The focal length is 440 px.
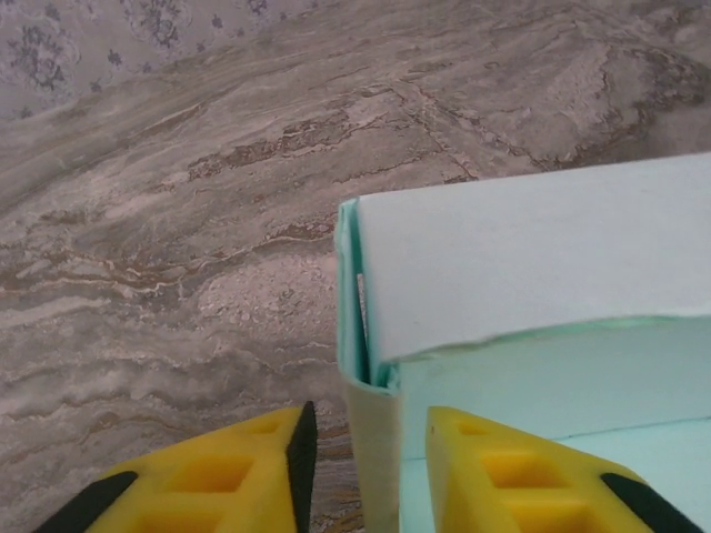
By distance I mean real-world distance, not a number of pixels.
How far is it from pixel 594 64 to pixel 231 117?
0.959ft

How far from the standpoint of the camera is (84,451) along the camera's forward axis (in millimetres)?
155

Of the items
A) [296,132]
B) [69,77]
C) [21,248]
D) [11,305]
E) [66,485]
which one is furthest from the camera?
[69,77]

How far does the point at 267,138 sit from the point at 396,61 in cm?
15.5

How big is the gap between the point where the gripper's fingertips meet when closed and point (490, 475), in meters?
0.03

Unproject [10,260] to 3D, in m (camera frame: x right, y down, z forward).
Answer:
(-0.190, -0.004, 0.233)

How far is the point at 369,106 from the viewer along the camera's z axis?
1.072 feet

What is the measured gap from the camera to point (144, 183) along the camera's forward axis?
0.906 ft

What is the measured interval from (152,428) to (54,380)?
0.05 m

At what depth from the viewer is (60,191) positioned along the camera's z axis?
0.28m

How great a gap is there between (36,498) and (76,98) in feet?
1.19

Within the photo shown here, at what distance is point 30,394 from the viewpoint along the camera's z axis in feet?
0.57

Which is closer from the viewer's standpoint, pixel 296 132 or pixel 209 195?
pixel 209 195

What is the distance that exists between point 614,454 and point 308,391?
0.10 meters

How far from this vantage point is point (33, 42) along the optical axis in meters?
0.36

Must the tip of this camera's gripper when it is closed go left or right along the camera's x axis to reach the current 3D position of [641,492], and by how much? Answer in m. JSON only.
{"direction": "right", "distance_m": 0.036}

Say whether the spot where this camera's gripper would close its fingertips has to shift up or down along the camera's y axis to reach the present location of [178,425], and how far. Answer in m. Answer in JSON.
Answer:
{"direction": "down", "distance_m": 0.023}

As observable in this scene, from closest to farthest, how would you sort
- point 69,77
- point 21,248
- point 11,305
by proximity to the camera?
point 11,305
point 21,248
point 69,77

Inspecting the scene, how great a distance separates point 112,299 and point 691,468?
23.6 cm

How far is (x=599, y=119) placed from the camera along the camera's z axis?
0.947ft

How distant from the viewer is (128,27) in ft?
1.32

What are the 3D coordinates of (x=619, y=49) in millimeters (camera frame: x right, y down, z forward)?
(220, -186, 368)

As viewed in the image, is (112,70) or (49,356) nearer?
(49,356)

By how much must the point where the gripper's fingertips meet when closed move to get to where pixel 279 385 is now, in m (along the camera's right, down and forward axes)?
(-0.033, 0.011, 0.075)

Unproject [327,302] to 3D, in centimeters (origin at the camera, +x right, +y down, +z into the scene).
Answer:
(-1.5, 1.6, 19.5)

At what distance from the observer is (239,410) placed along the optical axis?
0.530 ft

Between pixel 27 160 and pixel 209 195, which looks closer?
pixel 209 195
